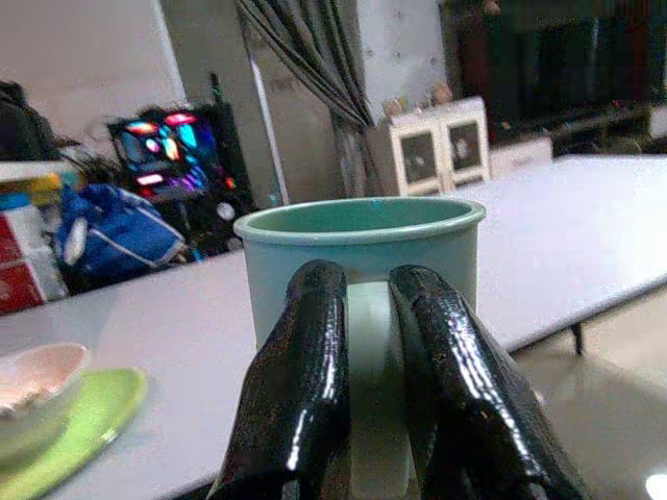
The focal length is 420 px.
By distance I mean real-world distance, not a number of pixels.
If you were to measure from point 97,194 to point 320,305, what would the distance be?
3.657 ft

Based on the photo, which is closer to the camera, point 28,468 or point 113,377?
point 28,468

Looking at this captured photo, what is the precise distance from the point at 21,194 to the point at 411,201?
1125 millimetres

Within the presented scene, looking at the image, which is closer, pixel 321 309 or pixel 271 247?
pixel 321 309

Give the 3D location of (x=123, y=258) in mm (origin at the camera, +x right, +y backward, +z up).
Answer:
(-502, -1013, -32)

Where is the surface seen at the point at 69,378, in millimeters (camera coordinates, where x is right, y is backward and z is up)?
(-247, -396, -125)

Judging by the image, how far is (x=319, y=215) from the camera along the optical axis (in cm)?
18.3

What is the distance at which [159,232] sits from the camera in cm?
105.7

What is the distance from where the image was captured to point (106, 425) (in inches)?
15.05

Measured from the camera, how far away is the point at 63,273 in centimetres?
97.2

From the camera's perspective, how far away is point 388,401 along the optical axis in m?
0.079

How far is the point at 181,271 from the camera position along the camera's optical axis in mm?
907

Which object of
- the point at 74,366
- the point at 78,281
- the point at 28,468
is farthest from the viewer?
the point at 78,281

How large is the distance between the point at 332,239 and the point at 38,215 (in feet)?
3.874

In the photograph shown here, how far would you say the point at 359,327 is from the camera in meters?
0.082

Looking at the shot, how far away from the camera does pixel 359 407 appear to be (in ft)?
0.260

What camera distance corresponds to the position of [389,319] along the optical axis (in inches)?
3.28

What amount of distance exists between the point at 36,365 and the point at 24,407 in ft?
0.295

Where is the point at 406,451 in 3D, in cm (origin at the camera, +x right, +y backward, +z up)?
(1.5, -8.4, -4.1)

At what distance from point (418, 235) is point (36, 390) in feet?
1.570

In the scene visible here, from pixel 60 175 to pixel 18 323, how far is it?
0.432 metres

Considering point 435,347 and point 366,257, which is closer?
point 435,347

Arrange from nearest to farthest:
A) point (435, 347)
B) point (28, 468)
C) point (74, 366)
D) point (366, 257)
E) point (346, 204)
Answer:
point (435, 347)
point (366, 257)
point (346, 204)
point (28, 468)
point (74, 366)
